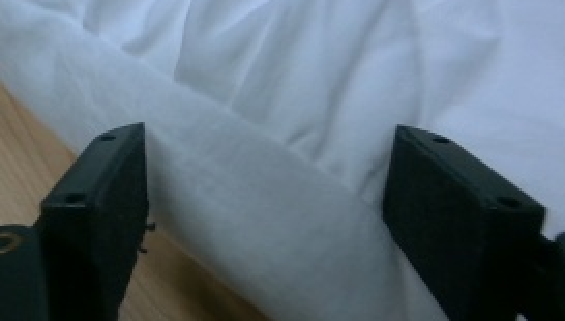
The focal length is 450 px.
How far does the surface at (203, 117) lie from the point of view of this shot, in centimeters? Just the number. 12.0
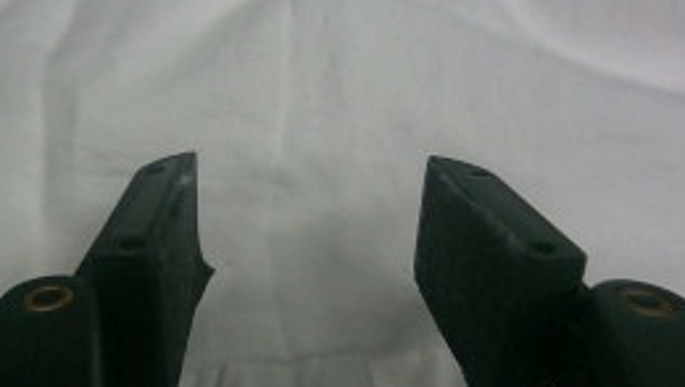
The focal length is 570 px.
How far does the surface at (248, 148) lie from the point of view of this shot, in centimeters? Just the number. 15.2
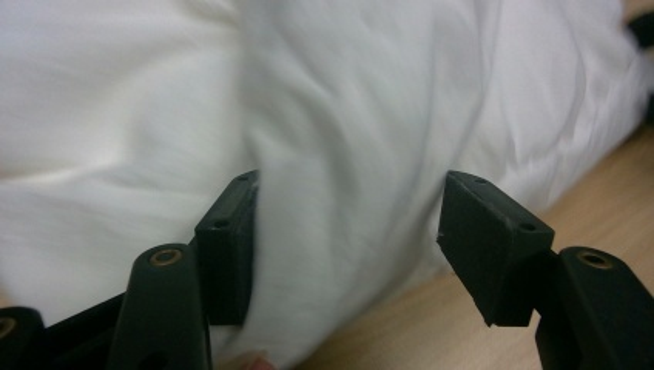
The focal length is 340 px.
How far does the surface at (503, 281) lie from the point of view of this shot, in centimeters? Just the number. 7.7
